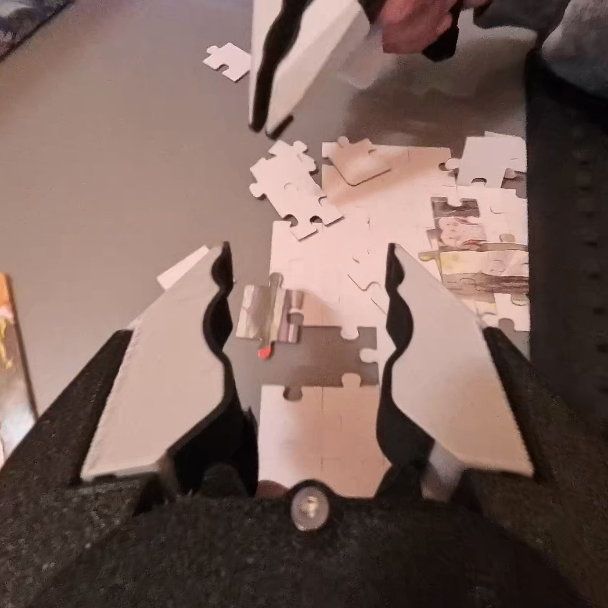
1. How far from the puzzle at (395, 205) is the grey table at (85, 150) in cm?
21.4
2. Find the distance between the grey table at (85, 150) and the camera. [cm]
23.9
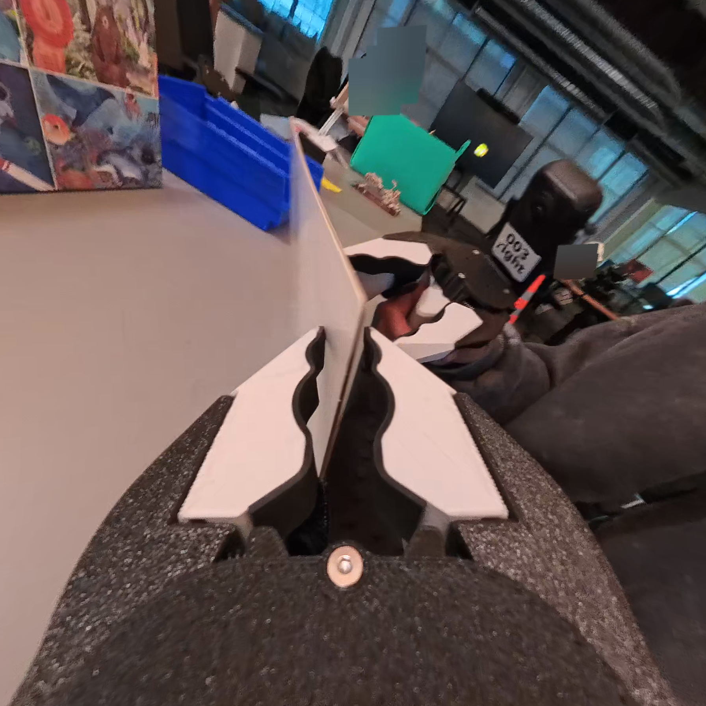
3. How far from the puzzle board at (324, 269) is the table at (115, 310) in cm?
25.1
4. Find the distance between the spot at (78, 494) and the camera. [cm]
19.2
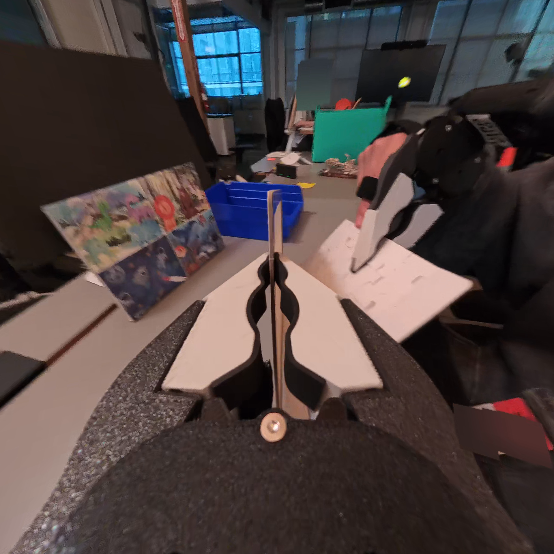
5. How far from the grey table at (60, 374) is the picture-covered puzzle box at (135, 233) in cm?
25.1
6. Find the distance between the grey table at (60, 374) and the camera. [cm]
35.5
